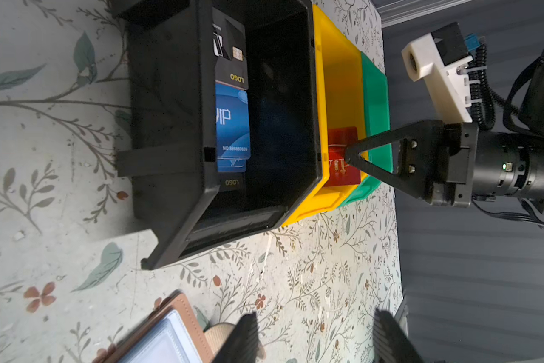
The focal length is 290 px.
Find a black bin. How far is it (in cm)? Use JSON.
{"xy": [168, 200], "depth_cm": 15.2}
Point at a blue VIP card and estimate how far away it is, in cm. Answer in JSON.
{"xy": [230, 98], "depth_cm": 22.8}
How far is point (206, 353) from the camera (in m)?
0.213
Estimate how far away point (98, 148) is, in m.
0.164
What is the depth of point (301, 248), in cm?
34.6
